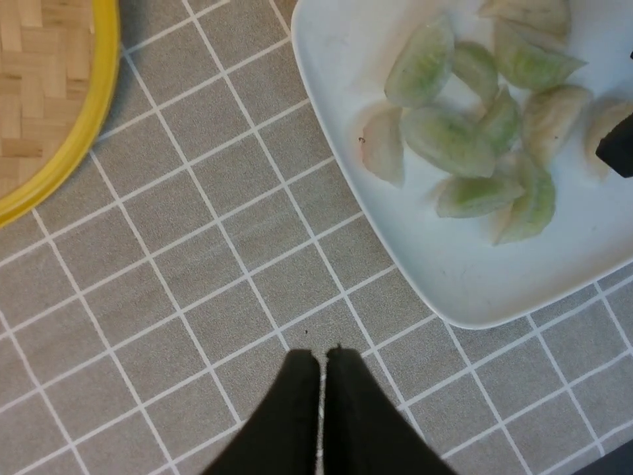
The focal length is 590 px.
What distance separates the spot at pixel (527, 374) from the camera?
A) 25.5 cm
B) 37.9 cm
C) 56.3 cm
B
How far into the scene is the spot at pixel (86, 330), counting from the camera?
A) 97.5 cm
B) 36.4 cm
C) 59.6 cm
B
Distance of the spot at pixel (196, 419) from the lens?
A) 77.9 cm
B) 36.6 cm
B
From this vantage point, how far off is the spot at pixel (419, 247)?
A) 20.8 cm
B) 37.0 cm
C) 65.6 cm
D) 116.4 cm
B
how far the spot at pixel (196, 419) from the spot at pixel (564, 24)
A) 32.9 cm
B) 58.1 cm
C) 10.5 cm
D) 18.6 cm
A
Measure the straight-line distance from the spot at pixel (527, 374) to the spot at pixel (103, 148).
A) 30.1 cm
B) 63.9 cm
A
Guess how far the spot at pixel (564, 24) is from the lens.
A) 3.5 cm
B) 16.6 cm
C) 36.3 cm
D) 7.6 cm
C
